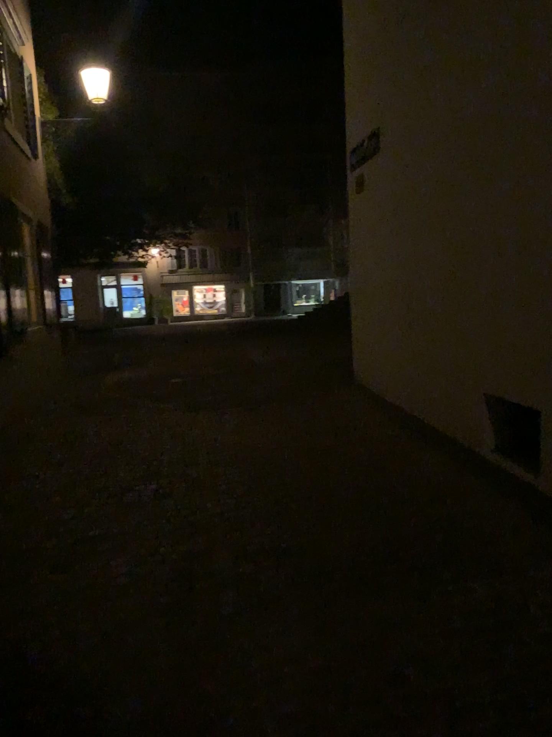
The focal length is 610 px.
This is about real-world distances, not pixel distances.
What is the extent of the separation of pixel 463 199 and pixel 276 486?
7.29ft

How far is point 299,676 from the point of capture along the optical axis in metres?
2.15

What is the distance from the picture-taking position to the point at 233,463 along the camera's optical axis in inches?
179

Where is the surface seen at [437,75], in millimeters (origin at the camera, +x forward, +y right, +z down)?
(4184, 1107, -1946)

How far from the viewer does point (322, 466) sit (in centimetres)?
437

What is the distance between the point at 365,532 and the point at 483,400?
3.84 ft

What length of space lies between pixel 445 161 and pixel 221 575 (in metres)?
3.02

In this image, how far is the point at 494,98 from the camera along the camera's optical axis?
3.47 m

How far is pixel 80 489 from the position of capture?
4.10m

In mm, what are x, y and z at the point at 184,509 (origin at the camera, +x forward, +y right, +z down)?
(3727, -552, 906)

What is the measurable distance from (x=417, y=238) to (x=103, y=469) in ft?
9.67

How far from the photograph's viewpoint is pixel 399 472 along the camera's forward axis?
4137mm

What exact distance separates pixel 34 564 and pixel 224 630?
117 cm

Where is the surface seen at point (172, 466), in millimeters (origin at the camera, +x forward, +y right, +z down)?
(4547, -758, 785)

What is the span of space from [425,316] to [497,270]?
115 centimetres

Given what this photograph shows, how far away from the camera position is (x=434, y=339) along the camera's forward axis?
454 cm

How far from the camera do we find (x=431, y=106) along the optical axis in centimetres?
432

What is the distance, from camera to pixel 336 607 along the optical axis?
101 inches
